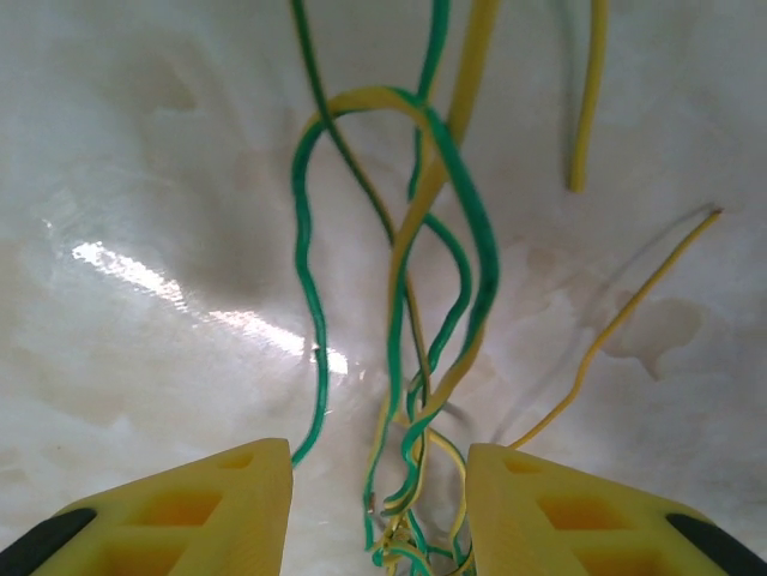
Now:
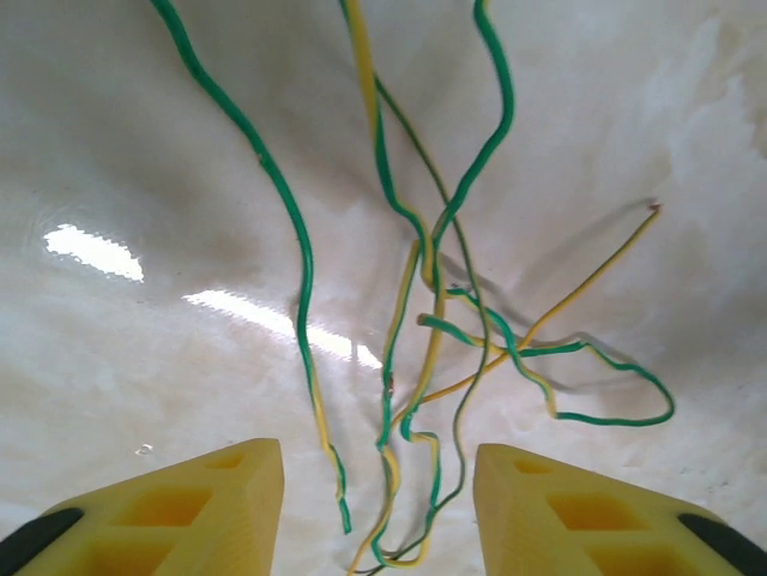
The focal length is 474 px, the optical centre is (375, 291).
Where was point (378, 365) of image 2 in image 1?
hidden
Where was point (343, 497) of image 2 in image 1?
out of view
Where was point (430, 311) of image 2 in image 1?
hidden
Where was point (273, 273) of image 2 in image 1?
[37, 473]
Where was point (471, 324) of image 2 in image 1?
hidden
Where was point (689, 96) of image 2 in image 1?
[504, 310]
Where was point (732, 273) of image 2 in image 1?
[593, 451]
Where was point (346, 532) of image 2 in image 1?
out of view
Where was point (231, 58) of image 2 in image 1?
out of view
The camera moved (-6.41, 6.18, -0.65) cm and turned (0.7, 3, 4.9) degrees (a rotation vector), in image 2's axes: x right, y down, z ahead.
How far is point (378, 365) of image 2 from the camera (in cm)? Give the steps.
Match in image 1: hidden, so can't triangulate
Depth by eye ≈ 14.9 cm
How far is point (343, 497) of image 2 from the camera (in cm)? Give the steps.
Match in image 1: out of view, so can't triangulate
Depth by eye ≈ 17.2 cm
